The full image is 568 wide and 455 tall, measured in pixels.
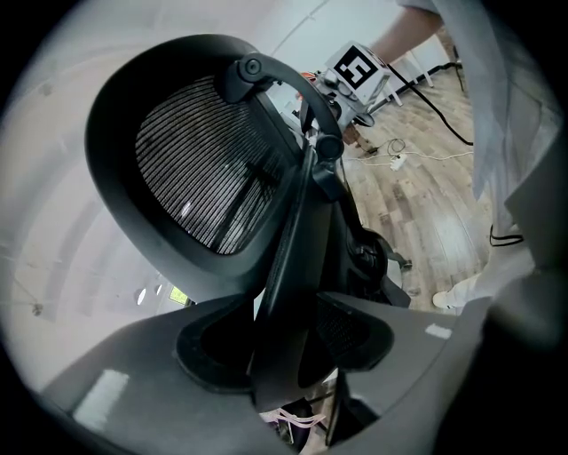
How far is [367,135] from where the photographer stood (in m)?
1.770

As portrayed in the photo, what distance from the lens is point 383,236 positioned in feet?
3.185

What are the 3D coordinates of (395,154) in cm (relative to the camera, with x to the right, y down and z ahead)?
(129.7, -85.5, 118.4)

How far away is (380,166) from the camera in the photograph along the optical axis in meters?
1.319

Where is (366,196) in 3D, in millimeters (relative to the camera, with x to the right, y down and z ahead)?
(900, -335, 1326)

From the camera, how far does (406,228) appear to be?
32.89 inches

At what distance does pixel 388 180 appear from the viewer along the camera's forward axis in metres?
1.156

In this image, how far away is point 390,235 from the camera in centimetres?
92.5

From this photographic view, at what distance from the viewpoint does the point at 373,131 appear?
5.535 feet

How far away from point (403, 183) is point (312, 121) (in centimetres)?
132.3

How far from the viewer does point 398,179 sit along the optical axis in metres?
1.052

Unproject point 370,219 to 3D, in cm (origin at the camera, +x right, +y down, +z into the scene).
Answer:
(83.0, -7.8, 116.1)

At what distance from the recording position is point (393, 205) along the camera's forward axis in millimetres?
1005
